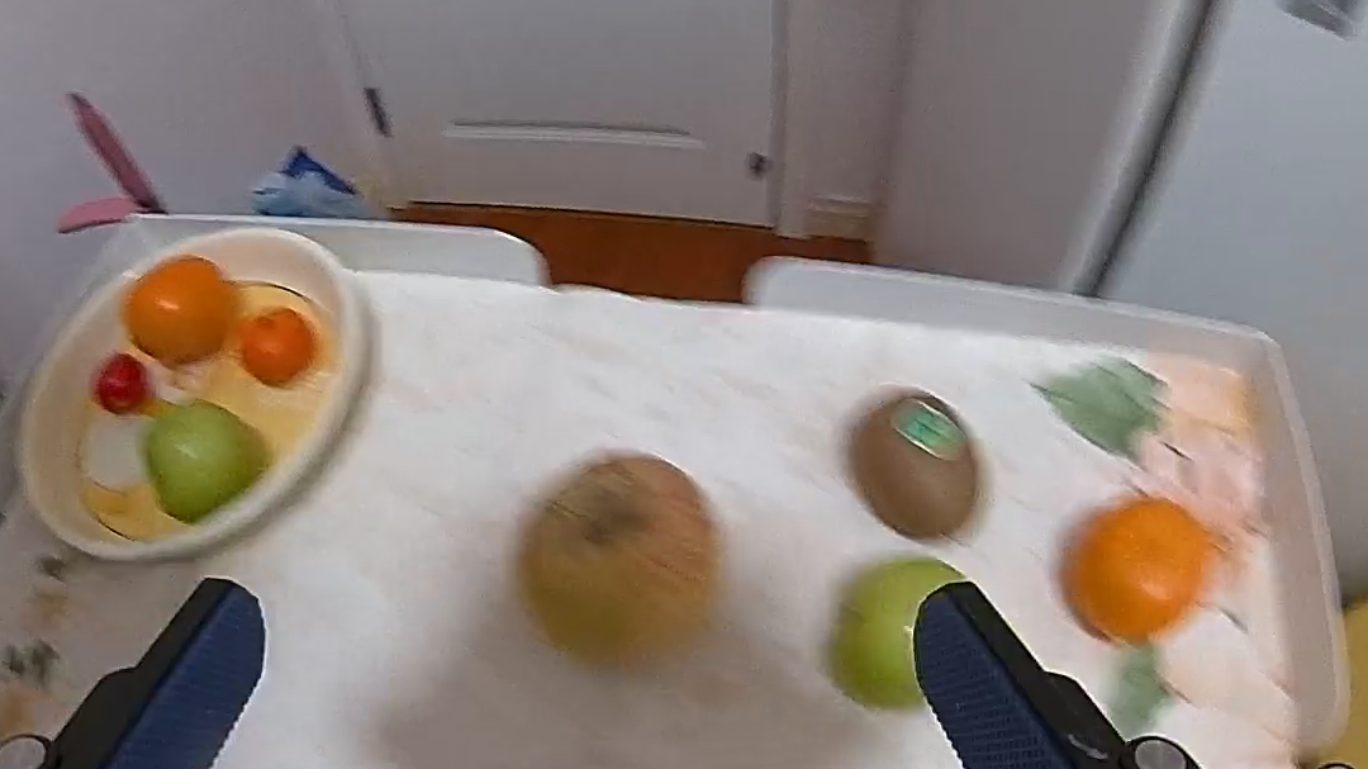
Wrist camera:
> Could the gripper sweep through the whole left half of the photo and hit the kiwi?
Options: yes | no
no
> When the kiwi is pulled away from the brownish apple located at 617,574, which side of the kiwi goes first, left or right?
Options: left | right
right
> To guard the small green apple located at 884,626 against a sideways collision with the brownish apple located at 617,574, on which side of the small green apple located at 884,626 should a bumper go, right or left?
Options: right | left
left
